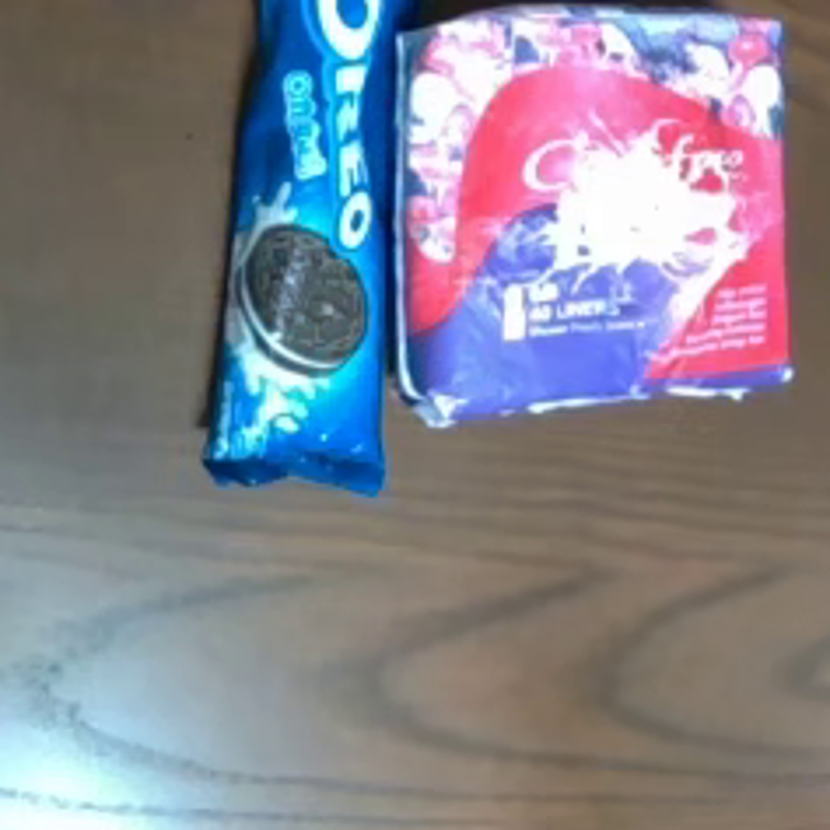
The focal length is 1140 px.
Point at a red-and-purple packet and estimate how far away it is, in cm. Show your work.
Position in the image: (590, 117)
Endpoints: (587, 10), (596, 402)
Apparent size = sqrt((596 - 587)^2 + (402 - 10)^2) = 392 px
Physical size: about 11.9 cm
Depth = focal length * physical size / apparent size = 1140 * 11.9 / 392 = 34.6 cm
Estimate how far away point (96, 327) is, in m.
0.353
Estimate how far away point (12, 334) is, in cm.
34.4
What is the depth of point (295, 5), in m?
0.334
